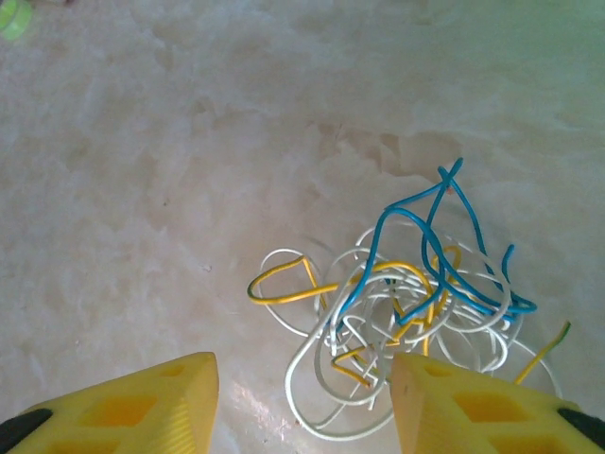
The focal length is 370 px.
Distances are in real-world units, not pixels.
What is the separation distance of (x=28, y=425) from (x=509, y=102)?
0.197 metres

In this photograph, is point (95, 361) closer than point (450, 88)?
No

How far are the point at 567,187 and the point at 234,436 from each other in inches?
7.31

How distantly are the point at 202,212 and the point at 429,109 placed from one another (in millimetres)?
138

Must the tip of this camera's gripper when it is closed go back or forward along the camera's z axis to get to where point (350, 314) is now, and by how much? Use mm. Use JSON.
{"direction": "forward", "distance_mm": 70}

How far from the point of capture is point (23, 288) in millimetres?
273

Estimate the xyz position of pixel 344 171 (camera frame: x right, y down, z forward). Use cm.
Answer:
(2.2, -3.1, 19.2)

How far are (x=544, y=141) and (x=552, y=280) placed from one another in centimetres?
6.0

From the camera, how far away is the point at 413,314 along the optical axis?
0.466 ft

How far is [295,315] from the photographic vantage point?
0.183m

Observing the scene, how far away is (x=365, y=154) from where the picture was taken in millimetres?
190

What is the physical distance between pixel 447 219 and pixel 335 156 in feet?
0.218

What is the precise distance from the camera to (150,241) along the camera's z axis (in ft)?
0.767

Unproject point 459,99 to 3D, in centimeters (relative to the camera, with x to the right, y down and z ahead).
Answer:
(7.5, -6.3, 17.7)

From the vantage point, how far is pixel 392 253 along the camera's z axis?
172 millimetres

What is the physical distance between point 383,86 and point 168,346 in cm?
18.4

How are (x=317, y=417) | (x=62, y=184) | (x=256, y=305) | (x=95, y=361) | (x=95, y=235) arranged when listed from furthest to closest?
1. (x=62, y=184)
2. (x=95, y=235)
3. (x=95, y=361)
4. (x=256, y=305)
5. (x=317, y=417)

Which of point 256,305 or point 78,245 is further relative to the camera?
point 78,245

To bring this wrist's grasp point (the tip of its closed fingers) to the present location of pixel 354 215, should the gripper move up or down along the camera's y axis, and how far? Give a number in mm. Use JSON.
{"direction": "up", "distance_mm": 43}

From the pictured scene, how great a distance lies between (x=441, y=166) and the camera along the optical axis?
0.172m

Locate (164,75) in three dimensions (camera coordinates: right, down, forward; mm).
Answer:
(-101, -114, 270)

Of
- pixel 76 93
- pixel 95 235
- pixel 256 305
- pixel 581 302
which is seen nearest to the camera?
pixel 581 302

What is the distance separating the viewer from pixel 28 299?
0.267 meters

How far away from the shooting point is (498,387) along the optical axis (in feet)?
0.234

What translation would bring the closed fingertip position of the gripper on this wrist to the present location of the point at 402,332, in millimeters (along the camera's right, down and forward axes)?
(40, 6, 59)

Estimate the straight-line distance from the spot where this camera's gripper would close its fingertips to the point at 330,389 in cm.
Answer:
8.2
